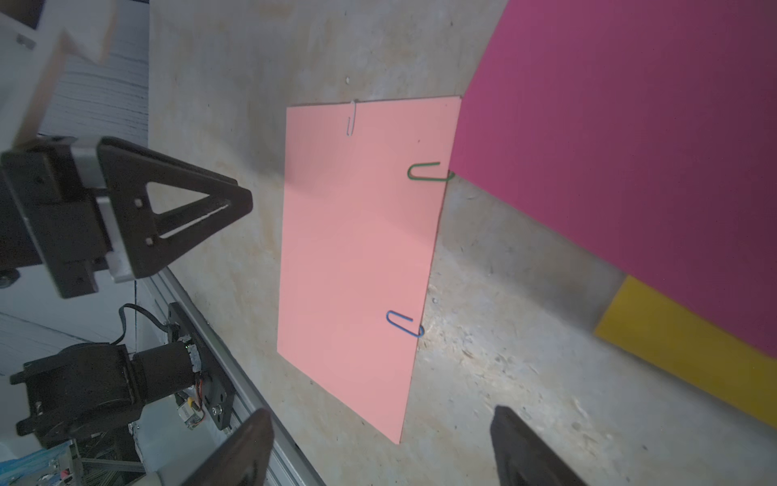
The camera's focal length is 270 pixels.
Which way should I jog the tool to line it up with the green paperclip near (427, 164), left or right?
right

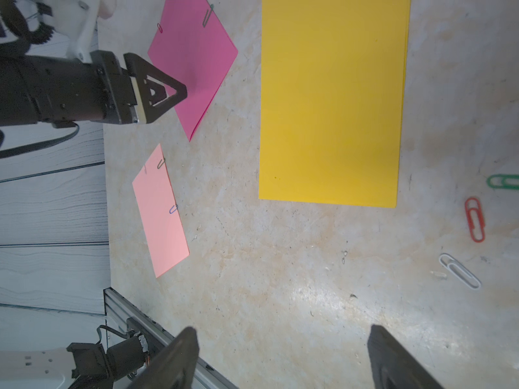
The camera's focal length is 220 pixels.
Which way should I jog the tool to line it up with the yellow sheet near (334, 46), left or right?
right

